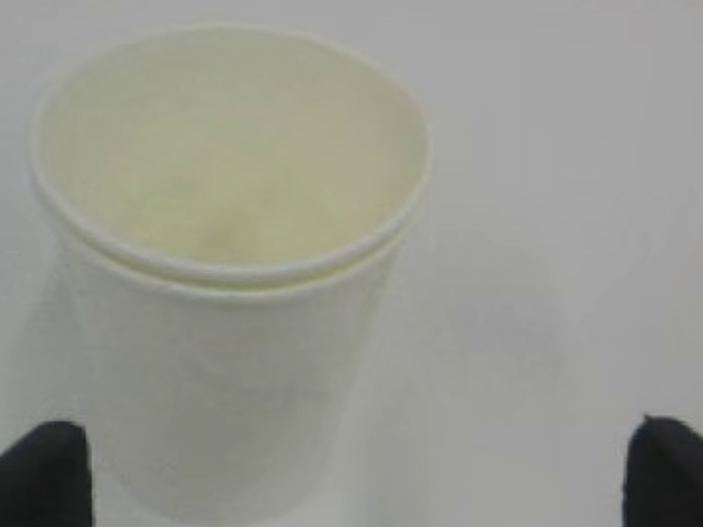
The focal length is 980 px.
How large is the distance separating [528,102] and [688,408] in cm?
13.2

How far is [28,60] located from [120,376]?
0.182m

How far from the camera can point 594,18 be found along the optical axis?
38.9 centimetres

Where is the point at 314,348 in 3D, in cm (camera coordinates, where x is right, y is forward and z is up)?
(-0.6, 16.6, -1.4)

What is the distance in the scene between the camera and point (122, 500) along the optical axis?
20.7 cm

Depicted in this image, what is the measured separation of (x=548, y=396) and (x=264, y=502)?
0.261ft

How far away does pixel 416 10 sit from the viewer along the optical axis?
37.6cm

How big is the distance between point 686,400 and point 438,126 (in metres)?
0.121

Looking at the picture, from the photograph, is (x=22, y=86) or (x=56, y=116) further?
(x=22, y=86)

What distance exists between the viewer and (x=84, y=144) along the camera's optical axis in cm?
17.2

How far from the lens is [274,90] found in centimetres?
19.6

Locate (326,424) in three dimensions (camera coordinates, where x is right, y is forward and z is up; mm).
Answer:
(-5, 196, -32)

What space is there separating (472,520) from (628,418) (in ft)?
0.172

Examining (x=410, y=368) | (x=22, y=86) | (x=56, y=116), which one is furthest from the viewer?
(x=22, y=86)

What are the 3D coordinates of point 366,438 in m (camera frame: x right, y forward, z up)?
(0.003, 0.226, -0.040)

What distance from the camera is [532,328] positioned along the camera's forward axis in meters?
0.259

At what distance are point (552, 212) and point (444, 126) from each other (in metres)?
0.050

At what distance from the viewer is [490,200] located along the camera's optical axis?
29.7cm

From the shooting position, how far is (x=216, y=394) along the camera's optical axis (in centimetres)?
16.6

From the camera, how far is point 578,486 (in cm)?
22.5

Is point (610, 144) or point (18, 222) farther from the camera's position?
point (610, 144)

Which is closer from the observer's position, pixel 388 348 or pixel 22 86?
pixel 388 348

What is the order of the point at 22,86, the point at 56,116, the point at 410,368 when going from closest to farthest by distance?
the point at 56,116, the point at 410,368, the point at 22,86
